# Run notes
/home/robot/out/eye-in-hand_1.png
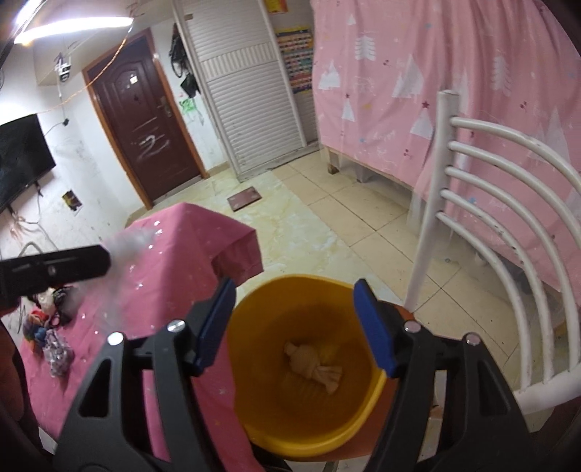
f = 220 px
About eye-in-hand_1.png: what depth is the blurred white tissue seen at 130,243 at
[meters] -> 0.28 m
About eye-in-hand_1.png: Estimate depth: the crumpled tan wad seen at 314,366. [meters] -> 0.37 m
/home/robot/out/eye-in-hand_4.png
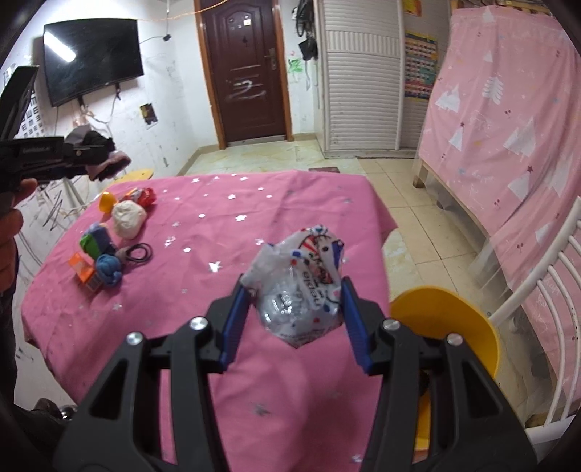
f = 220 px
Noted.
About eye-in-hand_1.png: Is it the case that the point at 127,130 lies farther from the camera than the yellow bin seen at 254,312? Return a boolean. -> true
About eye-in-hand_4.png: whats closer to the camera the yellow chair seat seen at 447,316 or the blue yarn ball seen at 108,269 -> the blue yarn ball
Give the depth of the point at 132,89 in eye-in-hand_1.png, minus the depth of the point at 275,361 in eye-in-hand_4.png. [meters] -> 1.44 m
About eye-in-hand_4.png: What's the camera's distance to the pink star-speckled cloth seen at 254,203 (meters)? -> 0.28 m
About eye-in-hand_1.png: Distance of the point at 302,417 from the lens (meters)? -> 0.30 m
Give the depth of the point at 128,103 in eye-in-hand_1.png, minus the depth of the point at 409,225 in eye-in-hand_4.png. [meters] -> 0.36 m
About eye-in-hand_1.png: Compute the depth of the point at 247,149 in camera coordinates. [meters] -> 1.94 m
